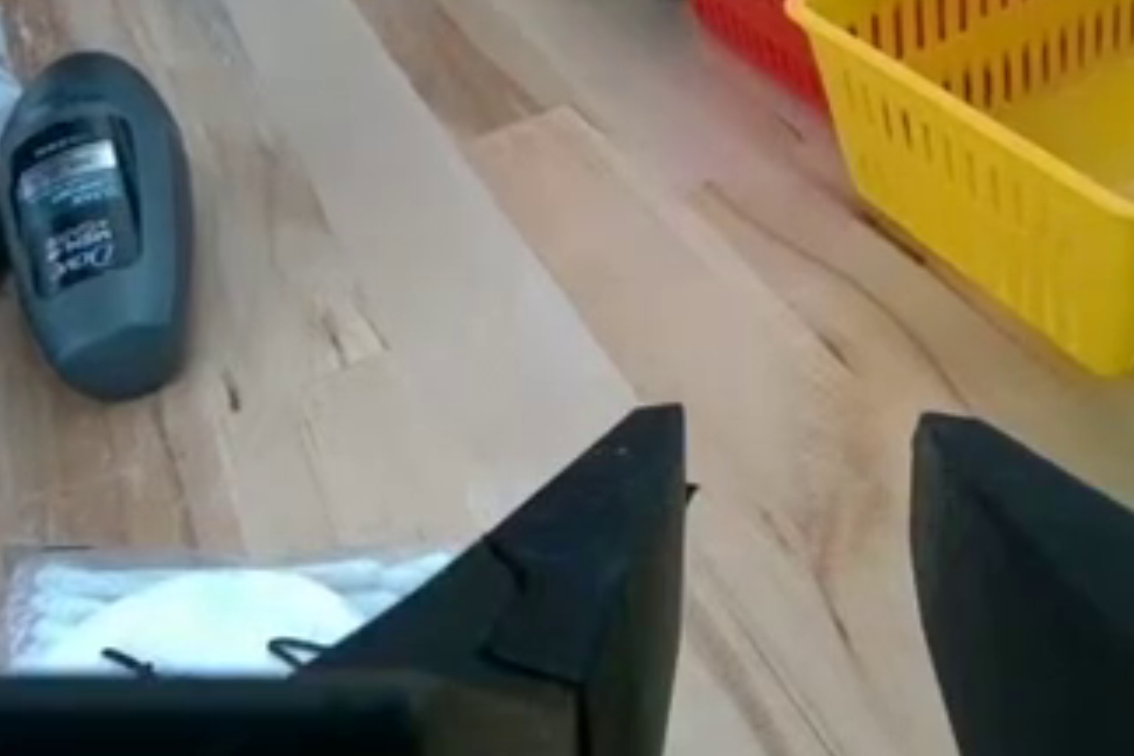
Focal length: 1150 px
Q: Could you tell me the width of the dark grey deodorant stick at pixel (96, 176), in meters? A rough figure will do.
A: 0.05 meters
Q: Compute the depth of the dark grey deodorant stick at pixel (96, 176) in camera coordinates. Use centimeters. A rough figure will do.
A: 29 centimeters
